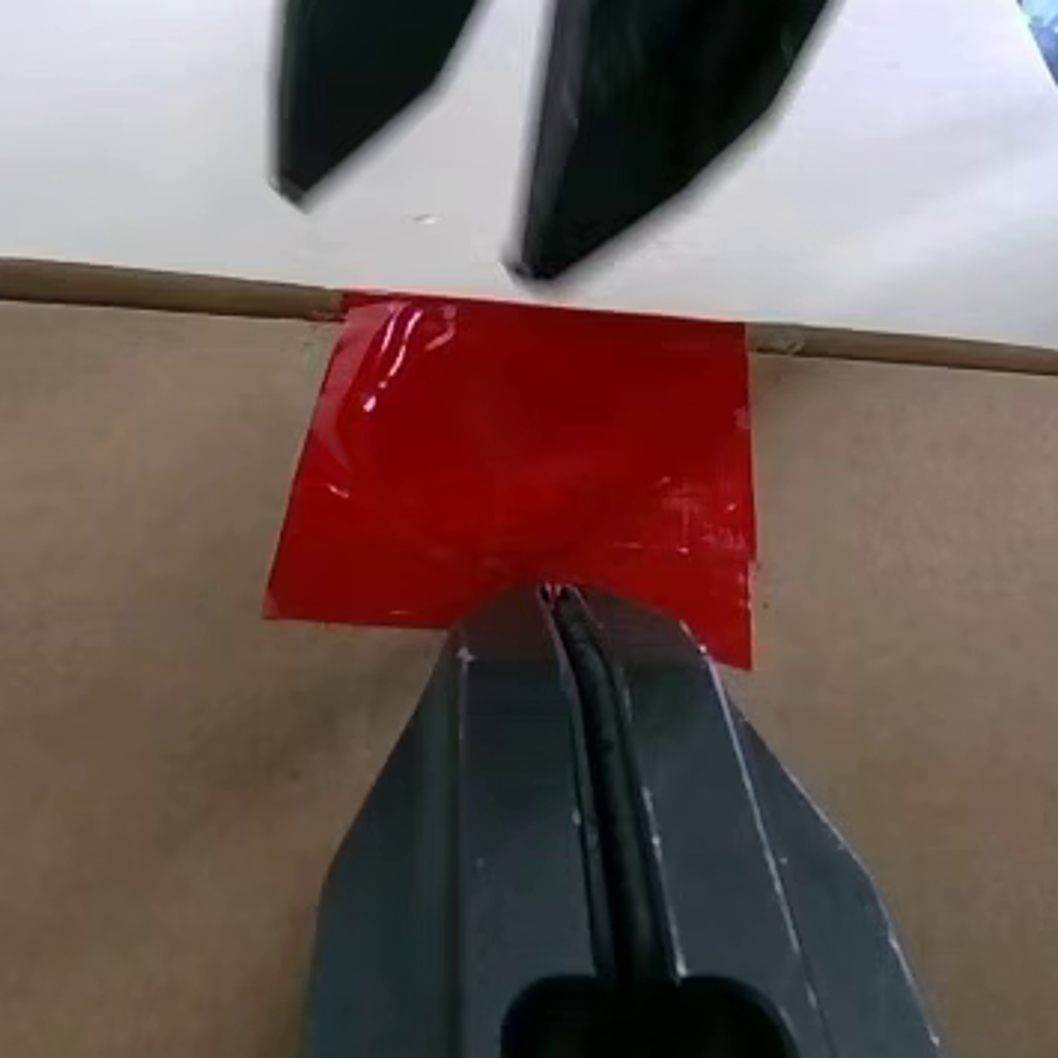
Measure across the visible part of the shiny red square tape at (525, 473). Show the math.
Physical size ~ 4.5 cm
Edges: (303, 449), (753, 498)
Size in pixels = sqrt((753 - 303)**2 + (498 - 449)**2) = 453 px
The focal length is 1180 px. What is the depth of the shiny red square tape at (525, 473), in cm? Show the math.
Distance from the camera = focal length * physical size / size in pixels = 1180 * 4.5 / 453 = 11.7 cm
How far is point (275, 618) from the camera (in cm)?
10.5
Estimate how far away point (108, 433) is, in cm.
11.9
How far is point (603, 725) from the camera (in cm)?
6.9
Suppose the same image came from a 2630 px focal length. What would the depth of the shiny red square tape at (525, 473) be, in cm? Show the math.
Distance from the camera = focal length * physical size / size in pixels = 2630 * 4.5 / 453 = 26.1 cm
